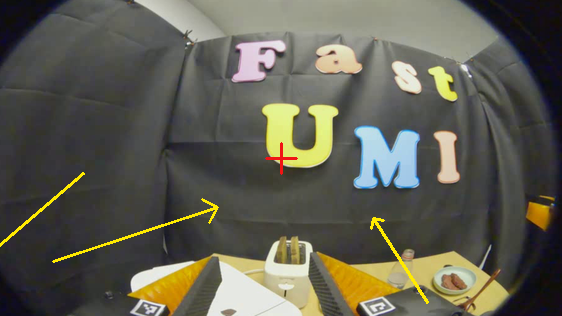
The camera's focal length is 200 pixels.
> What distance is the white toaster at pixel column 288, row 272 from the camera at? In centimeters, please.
39.3 cm
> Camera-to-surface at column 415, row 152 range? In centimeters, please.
80.4 cm
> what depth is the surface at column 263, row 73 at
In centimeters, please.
94.1 cm
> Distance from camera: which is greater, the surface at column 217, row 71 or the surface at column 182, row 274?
the surface at column 217, row 71
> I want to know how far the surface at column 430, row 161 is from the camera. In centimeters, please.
78.4 cm
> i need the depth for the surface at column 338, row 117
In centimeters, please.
87.3 cm
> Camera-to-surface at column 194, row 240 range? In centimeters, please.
83.4 cm
